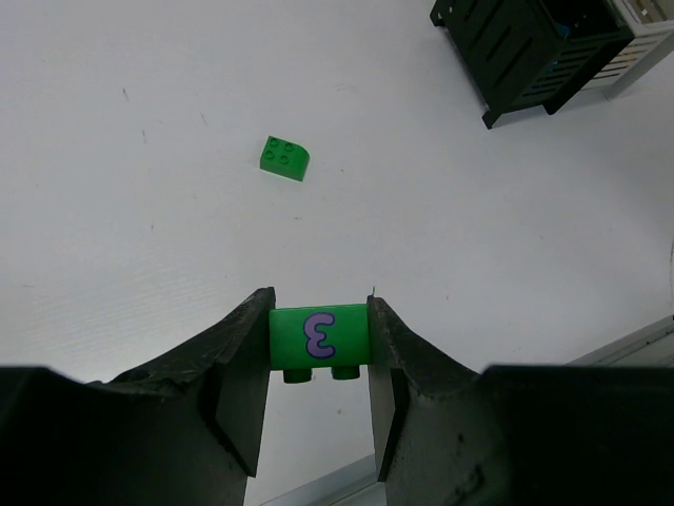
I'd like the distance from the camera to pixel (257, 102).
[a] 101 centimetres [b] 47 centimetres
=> [b]
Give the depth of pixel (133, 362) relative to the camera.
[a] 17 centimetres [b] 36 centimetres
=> [b]
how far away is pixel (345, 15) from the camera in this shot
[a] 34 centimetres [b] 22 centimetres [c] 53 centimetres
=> [c]
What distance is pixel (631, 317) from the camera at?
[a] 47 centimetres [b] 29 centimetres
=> [a]
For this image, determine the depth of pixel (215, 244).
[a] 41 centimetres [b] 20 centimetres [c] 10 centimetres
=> [a]
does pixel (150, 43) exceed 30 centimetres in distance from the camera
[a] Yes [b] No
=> [a]
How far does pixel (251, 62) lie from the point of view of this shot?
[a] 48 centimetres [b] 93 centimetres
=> [a]
